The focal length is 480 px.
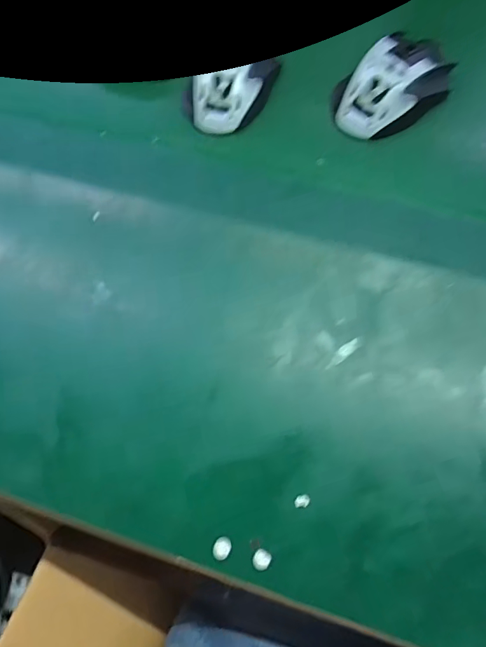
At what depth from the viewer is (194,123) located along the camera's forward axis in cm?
41.9

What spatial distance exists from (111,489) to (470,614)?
0.239 metres

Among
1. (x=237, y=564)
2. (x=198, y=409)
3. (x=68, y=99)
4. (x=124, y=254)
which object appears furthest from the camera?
(x=68, y=99)

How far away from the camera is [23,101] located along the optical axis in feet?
1.482

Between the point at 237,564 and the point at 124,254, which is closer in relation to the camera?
the point at 237,564

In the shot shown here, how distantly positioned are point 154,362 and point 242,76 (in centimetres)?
25.1

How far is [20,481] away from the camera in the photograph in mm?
329

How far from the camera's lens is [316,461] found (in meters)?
0.322

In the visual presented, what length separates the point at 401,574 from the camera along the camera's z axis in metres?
0.296

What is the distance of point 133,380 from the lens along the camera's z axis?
1.146 feet

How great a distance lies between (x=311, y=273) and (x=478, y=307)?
121 millimetres

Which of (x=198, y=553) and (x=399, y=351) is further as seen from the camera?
(x=399, y=351)

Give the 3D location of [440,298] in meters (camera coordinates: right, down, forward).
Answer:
(0.143, -0.018, 0.347)

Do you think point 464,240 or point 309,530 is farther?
point 464,240

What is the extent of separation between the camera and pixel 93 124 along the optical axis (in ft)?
1.425

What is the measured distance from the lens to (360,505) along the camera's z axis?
312 millimetres

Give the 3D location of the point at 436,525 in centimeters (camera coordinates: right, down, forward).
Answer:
(12.3, 12.8, 30.5)

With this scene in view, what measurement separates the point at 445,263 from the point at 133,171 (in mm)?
264

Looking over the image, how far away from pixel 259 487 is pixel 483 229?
0.249 meters

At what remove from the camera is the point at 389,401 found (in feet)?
1.090

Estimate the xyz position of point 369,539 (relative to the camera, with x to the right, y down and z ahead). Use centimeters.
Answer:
(8.0, 13.8, 30.5)

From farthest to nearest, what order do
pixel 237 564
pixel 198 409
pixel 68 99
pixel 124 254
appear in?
pixel 68 99
pixel 124 254
pixel 198 409
pixel 237 564

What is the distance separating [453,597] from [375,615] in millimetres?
49
